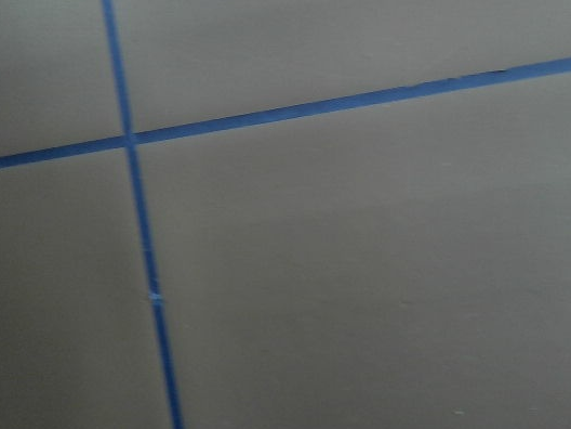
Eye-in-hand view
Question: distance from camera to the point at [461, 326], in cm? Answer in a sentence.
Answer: From the lens, the point at [461, 326] is about 37.9 cm away.

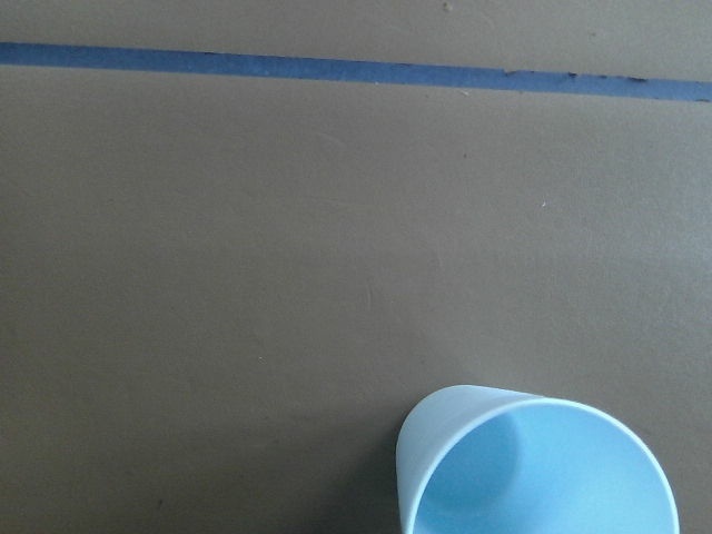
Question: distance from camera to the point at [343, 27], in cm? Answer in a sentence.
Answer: From the lens, the point at [343, 27] is about 23.4 cm away.

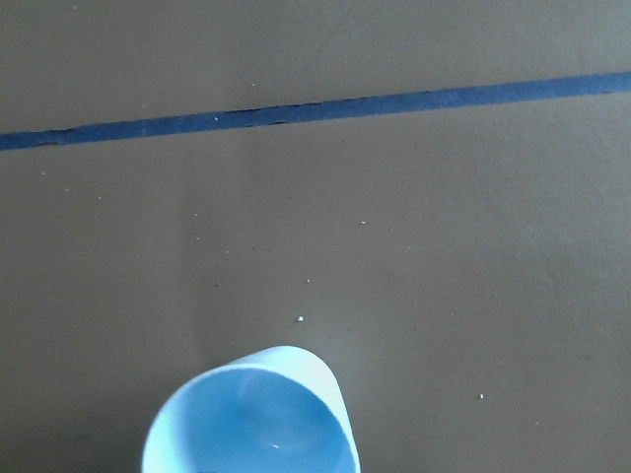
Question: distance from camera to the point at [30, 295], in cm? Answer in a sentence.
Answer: From the lens, the point at [30, 295] is about 25.9 cm away.

